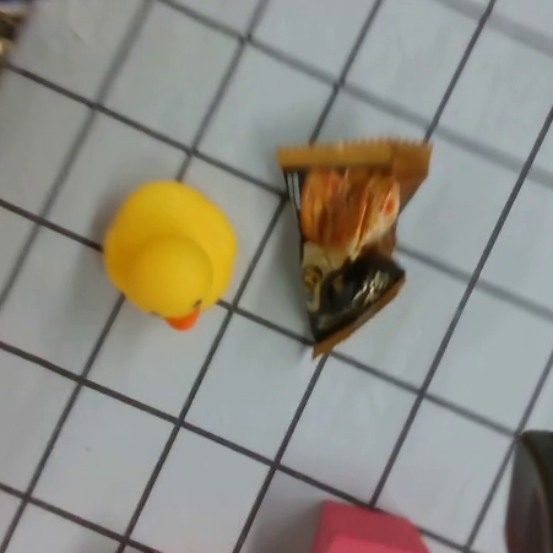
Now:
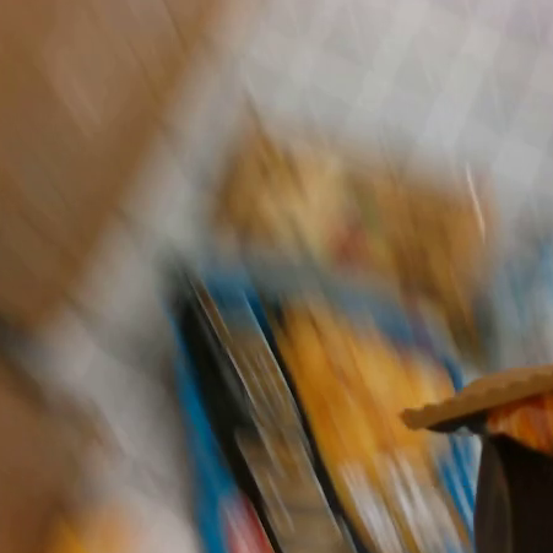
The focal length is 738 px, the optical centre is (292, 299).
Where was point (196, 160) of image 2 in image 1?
out of view
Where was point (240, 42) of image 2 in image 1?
out of view
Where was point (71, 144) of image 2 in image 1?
out of view
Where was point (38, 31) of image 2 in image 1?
out of view
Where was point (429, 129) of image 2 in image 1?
out of view
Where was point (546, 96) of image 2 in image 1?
out of view
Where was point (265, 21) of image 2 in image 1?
out of view
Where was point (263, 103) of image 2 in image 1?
out of view
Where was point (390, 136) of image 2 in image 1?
out of view
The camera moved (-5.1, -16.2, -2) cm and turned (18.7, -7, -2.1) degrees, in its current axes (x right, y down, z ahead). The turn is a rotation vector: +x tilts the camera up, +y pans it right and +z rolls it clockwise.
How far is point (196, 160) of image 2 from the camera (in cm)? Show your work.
Same point in image 1: out of view, so can't triangulate
Depth ≈ 39.1 cm
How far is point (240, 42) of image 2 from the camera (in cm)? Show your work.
Same point in image 1: out of view, so can't triangulate
Depth ≈ 36.9 cm
